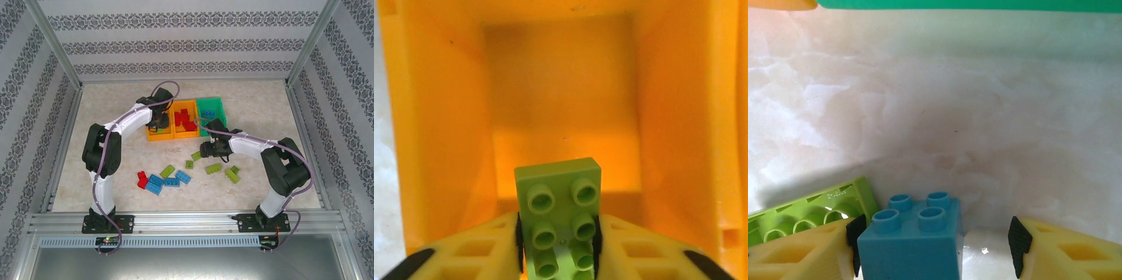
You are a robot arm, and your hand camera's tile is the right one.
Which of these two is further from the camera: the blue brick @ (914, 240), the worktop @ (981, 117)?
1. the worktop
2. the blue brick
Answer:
1
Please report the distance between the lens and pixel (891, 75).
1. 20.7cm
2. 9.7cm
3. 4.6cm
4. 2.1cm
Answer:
2
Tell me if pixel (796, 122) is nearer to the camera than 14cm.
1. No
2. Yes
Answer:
2
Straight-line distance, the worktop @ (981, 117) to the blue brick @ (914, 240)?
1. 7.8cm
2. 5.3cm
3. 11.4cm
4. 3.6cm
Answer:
2
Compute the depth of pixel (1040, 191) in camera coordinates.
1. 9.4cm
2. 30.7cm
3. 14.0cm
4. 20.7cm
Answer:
1
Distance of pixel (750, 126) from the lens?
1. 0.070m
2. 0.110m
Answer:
2
